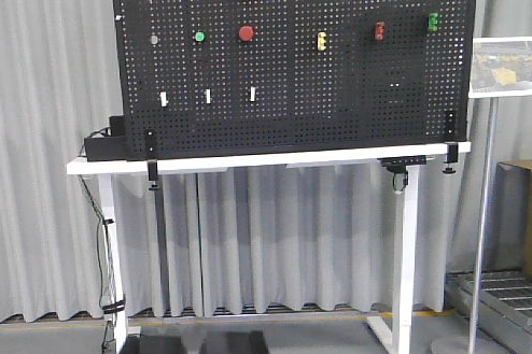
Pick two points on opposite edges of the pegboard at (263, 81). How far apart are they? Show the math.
Real span ≈ 97.3 cm
Edges: (121, 81), (469, 81)
Apparent span = 469 - 121 = 348 px
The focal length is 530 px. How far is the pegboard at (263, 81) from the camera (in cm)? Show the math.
Depth = focal length × real span / apparent span = 530 × 97.3 / 348 = 148.2 cm
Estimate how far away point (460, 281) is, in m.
2.303
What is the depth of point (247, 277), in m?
2.396
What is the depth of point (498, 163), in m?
2.347
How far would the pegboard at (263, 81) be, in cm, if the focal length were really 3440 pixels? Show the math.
Depth = focal length × real span / apparent span = 3440 × 97.3 / 348 = 961.8 cm
